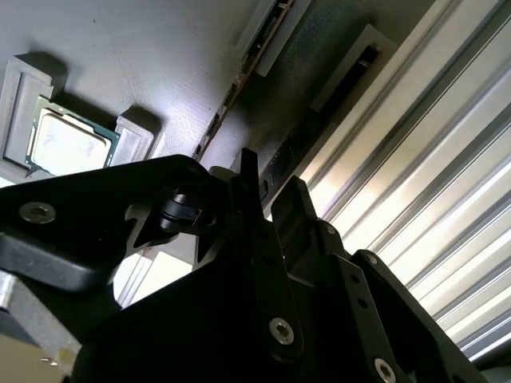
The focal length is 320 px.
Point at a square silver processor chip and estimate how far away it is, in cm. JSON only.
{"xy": [66, 145], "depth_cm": 14.5}
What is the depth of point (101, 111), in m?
0.149
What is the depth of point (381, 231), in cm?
18.9
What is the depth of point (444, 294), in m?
0.213
